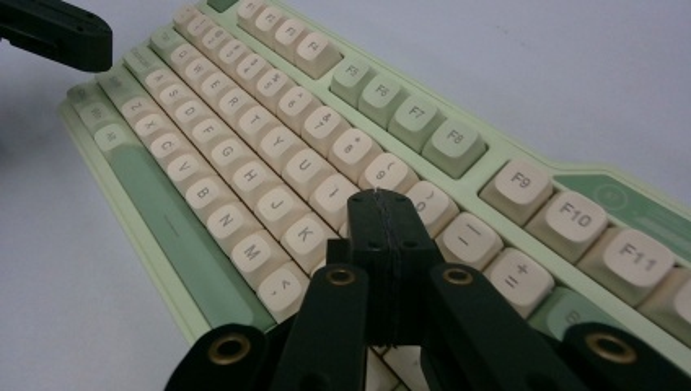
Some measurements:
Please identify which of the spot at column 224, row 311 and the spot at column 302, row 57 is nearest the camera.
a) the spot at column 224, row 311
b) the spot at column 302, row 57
a
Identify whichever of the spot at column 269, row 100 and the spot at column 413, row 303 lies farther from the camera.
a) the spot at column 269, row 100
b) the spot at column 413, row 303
a
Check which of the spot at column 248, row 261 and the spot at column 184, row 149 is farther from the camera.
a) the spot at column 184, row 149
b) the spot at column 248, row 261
a
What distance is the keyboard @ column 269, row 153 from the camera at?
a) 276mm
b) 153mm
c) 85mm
b
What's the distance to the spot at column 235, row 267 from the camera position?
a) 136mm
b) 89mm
a
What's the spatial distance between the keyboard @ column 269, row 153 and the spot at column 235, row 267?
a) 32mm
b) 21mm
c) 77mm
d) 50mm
d
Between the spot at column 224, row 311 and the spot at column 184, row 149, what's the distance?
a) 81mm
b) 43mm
a
